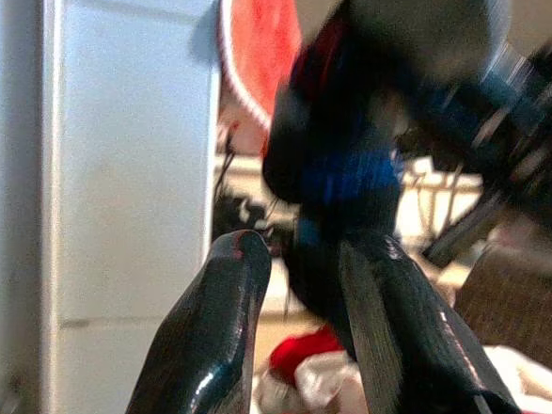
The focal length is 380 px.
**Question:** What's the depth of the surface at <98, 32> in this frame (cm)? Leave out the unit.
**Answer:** 34.9

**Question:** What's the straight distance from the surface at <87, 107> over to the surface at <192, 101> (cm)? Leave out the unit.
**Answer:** 9.8

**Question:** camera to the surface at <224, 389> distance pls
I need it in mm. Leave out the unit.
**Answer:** 57

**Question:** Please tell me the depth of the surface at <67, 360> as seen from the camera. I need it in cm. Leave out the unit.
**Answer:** 37.2

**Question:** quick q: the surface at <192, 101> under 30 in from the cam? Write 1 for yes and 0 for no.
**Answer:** 1

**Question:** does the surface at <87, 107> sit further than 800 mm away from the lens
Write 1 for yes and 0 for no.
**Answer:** 0

